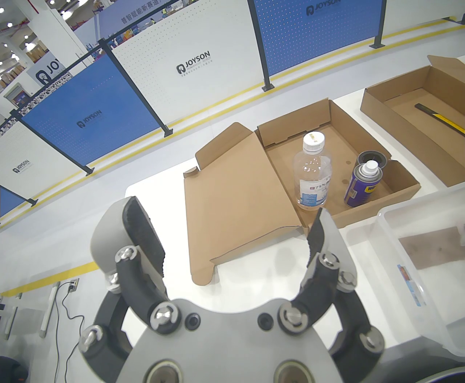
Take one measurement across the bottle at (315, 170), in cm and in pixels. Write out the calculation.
Actual size ≈ 6.0 cm
Edges: (294, 172), (331, 169)
Apparent size = √((331 − 294)² + (172 − 169)²) = 37 px
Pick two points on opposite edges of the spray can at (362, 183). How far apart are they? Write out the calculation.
Actual size ≈ 4.5 cm
Edges: (351, 176), (373, 190)
Apparent size = √((373 − 351)² + (190 − 176)²) = 26 px
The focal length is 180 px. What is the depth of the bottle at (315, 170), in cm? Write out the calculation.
Distance from the camera = focal length × actual size ÷ apparent size = 180 × 6.0 ÷ 37 = 29.2 cm
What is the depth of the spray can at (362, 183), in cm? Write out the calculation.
Distance from the camera = focal length × actual size ÷ apparent size = 180 × 4.5 ÷ 26 = 31.2 cm
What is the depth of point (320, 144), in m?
0.25
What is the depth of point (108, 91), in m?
1.93
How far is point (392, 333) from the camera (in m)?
0.24
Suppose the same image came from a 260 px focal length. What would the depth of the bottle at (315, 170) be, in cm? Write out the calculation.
Distance from the camera = focal length × actual size ÷ apparent size = 260 × 6.0 ÷ 37 = 42.2 cm
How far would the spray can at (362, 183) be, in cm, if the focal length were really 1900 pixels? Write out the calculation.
Distance from the camera = focal length × actual size ÷ apparent size = 1900 × 4.5 ÷ 26 = 328.8 cm
